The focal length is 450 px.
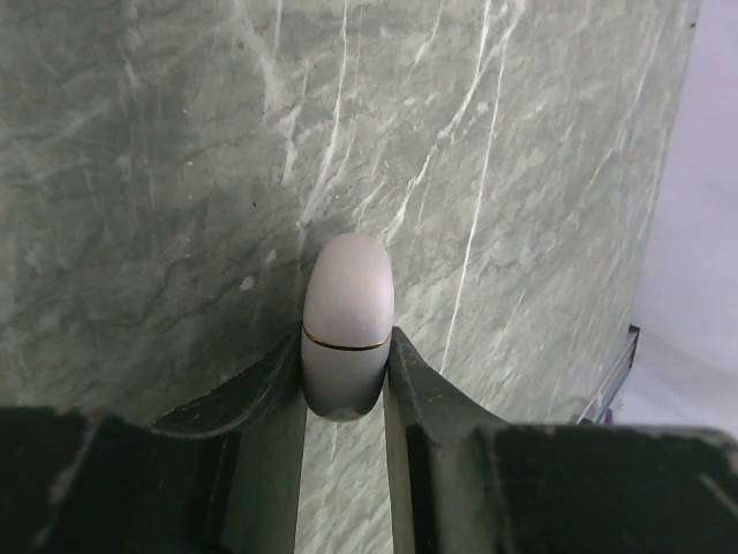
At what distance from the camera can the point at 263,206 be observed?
0.421 feet

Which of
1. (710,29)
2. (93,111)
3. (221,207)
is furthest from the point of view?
(710,29)

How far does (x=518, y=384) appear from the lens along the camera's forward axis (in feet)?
1.097

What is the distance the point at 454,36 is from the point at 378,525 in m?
0.230

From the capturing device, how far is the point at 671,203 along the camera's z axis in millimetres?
552

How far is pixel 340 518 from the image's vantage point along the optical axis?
20.4 centimetres

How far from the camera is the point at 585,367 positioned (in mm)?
478

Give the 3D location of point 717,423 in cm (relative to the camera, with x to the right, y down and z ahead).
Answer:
(49.3, 20.1, 62.9)

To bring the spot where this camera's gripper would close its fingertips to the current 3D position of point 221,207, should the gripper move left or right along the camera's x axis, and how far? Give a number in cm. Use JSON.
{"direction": "left", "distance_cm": 3.2}

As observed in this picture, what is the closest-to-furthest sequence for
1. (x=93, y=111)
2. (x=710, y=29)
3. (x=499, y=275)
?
(x=93, y=111) → (x=499, y=275) → (x=710, y=29)

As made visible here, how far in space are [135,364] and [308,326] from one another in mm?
46

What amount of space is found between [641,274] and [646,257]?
0.026 metres

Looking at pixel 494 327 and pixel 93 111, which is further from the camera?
pixel 494 327

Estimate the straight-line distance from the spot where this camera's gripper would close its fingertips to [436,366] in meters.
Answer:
0.095

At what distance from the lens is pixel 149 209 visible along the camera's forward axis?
10.5 cm

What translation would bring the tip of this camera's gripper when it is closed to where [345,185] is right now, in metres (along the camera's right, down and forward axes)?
(-0.001, -0.049, 0.000)

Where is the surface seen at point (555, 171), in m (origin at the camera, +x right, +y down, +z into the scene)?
(0.115, -0.066, 0.275)

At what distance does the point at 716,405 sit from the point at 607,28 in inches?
23.03

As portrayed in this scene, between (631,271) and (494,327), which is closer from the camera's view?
(494,327)

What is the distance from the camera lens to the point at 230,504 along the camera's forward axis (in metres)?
0.061

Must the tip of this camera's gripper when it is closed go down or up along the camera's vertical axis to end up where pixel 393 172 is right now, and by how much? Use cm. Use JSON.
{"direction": "up", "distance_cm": 5.7}

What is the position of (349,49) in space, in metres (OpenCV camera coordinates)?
(-0.005, -0.070, 0.135)

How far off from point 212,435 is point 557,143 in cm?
26.7

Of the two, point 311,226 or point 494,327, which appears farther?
point 494,327

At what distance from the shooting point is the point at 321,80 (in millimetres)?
131

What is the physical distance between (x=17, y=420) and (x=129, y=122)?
0.267ft

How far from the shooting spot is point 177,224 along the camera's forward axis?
11.1 centimetres
